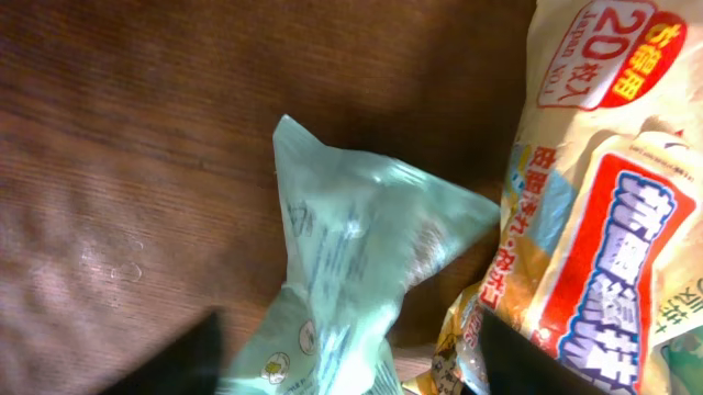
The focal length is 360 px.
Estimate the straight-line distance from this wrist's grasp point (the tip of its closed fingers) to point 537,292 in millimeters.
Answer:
59

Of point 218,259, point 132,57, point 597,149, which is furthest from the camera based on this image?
point 218,259

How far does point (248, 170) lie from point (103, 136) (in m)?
0.06

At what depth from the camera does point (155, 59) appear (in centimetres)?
14.1

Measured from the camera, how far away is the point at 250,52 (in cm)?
14.0

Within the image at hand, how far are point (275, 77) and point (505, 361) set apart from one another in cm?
12.5

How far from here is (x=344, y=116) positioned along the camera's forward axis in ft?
0.48

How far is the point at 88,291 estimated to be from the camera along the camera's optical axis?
0.17 m

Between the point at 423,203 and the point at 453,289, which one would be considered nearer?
the point at 423,203

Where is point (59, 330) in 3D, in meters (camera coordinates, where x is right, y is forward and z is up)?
(-0.145, 0.174, -0.065)

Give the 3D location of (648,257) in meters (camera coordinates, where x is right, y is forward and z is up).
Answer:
(0.095, 0.113, -0.019)

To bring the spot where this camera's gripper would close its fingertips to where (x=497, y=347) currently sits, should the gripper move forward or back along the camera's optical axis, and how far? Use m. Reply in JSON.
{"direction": "back", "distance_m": 0.021}

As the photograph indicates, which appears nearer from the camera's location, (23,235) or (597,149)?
(597,149)

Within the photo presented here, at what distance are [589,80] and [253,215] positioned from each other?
0.13 m

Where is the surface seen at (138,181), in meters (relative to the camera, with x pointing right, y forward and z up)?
(-0.093, 0.154, 0.007)

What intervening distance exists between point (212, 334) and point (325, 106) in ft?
0.32

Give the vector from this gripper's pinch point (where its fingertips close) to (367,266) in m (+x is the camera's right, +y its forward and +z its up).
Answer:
(0.005, 0.015, 0.013)

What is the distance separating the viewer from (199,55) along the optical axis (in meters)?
0.14

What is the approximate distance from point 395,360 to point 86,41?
7.72 inches

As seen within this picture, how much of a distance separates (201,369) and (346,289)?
4.7cm

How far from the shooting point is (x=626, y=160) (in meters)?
0.10

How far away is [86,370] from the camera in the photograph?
0.18 m

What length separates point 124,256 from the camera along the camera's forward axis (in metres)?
0.16

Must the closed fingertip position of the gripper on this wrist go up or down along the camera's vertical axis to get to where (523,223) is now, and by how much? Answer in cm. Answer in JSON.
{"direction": "up", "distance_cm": 2.6}

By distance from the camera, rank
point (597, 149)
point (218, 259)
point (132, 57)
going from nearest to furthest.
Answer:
point (597, 149), point (132, 57), point (218, 259)

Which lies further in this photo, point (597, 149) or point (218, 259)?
point (218, 259)

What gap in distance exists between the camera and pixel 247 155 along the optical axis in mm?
152
